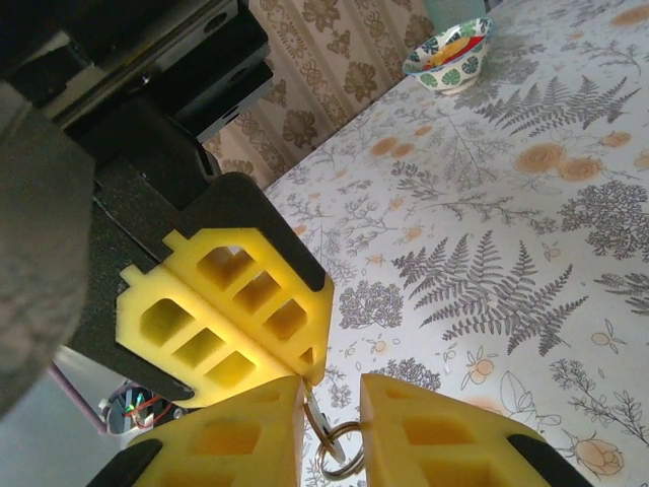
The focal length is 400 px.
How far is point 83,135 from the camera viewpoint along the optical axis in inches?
2.81

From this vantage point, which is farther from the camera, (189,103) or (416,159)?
(416,159)

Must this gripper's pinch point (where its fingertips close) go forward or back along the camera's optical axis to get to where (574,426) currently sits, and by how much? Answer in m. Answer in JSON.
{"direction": "forward", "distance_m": 0.111}

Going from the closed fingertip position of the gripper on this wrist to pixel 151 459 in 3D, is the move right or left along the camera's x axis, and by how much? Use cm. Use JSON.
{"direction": "left", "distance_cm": 2.8}

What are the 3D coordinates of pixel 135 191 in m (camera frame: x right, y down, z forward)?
(-0.037, -0.010, 0.075)

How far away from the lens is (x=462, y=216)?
358 mm

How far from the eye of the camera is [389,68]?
73.1cm

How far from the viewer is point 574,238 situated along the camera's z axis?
281 mm

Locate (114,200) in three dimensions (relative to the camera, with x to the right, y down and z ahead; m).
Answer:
(-0.040, -0.008, 0.074)

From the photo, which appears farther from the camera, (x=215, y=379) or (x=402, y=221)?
(x=402, y=221)

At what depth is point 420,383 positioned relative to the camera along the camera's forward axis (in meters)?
0.268

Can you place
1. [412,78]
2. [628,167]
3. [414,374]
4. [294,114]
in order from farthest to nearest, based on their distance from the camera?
[294,114], [412,78], [628,167], [414,374]

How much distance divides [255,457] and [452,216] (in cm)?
33.5

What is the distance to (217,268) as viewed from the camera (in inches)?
3.64

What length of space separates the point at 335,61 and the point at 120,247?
69.1 centimetres

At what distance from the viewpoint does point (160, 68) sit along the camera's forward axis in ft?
0.264

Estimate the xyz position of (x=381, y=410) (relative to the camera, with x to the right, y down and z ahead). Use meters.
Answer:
(0.010, 0.031, 0.072)

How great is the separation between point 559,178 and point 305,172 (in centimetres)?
36.5

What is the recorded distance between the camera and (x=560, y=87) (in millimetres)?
412

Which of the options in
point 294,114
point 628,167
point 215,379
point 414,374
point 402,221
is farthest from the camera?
point 294,114

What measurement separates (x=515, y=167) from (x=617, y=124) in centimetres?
8.6

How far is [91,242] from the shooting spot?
77 mm

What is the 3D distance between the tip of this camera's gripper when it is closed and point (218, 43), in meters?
0.089

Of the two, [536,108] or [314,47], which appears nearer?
[536,108]

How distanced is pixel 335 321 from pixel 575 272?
0.190 meters

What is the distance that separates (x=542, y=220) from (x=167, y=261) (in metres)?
0.303

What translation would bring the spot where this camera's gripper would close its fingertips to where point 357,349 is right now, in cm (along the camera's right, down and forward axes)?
(2.3, 5.0, 22.4)
